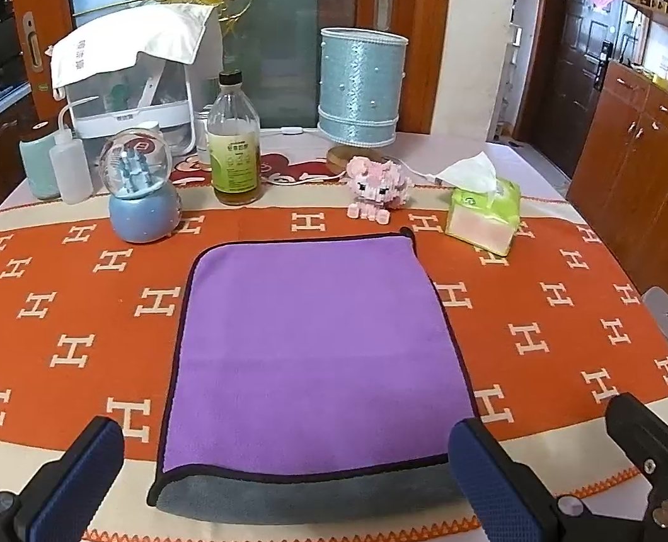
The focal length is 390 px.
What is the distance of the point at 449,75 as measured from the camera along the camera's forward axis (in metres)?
0.773

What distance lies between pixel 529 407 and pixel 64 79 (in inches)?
32.82

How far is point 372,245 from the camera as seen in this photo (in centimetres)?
49.8

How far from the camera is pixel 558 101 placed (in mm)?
2623

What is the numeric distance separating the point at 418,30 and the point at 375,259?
0.561 metres

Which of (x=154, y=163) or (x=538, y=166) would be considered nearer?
(x=154, y=163)

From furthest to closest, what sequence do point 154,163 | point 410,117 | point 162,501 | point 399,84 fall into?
1. point 410,117
2. point 399,84
3. point 154,163
4. point 162,501

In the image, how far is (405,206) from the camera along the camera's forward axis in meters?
0.595

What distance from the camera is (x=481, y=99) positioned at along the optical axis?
818 mm

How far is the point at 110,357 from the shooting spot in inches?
13.50

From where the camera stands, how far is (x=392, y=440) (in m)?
0.311

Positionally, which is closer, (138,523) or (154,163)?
(138,523)

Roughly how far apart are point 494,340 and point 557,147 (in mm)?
3094

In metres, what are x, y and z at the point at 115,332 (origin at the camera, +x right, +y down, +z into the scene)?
(-0.235, 0.063, 0.368)

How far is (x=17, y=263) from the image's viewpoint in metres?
0.435

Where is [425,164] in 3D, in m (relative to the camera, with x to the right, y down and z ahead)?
(0.180, -0.208, 0.726)

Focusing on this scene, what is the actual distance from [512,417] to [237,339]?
0.289 metres

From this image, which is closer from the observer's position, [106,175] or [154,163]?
[106,175]

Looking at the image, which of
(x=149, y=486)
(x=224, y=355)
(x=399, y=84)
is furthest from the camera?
(x=399, y=84)

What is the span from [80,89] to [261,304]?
55.8 centimetres

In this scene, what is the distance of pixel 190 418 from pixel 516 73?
346.1 cm

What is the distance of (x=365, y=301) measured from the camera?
429mm

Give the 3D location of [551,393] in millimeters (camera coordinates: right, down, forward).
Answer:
(243, 125, 362)
